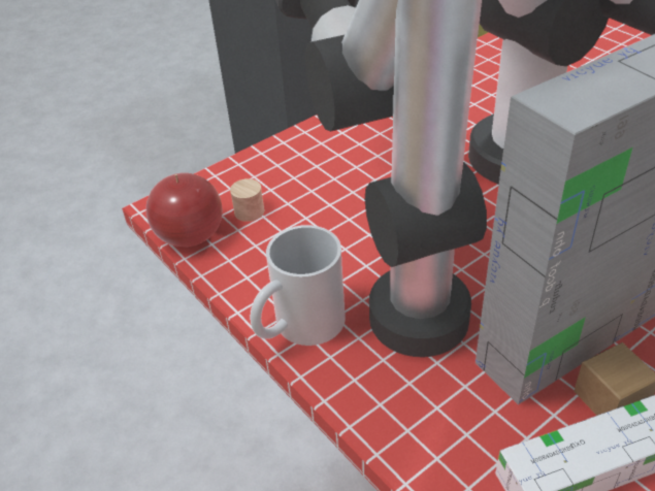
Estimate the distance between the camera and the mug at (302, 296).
25.8 in
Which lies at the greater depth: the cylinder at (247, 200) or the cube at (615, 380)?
The cylinder
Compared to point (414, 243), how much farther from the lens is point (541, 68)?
7.4 in
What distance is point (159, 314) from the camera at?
75.7 in
